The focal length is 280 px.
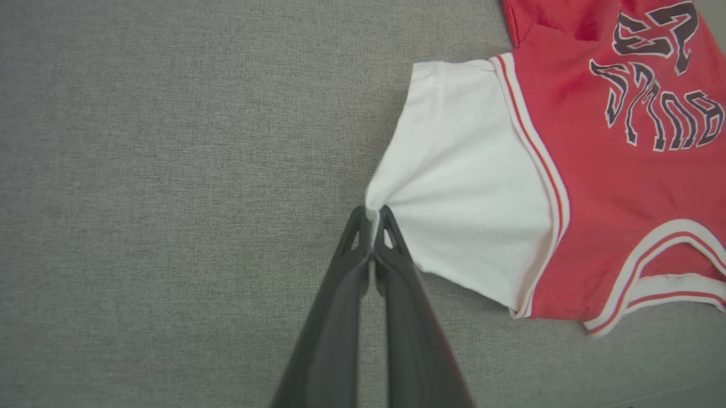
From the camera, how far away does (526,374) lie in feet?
0.572

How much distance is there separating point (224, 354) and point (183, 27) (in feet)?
0.674

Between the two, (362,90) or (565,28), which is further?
(565,28)

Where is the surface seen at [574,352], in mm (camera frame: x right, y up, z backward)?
(144, -106, -180)

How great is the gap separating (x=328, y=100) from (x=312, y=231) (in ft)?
0.280

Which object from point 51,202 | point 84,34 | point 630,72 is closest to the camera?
point 51,202

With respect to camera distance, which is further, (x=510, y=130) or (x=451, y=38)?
(x=451, y=38)

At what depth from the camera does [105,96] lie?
0.528 ft

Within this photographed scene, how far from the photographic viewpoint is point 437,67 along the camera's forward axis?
0.172 m

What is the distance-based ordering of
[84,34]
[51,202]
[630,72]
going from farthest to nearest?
1. [630,72]
2. [84,34]
3. [51,202]

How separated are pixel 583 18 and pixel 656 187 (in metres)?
0.155

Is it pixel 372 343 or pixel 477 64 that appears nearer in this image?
pixel 372 343

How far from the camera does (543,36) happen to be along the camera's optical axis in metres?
0.211

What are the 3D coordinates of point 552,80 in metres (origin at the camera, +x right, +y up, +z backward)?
(0.143, 0.086, -0.203)

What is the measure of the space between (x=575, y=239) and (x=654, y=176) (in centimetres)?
9.7

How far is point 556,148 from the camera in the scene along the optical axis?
0.616 feet

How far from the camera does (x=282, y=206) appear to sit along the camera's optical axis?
16.4 centimetres

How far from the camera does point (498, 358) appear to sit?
172mm

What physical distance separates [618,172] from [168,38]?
1.073 feet

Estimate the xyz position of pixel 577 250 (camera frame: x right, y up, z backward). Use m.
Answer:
(0.145, -0.037, -0.182)

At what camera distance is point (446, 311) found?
17.0 centimetres

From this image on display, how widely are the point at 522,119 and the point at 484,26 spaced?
8.7cm

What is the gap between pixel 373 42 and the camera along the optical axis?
19.4cm
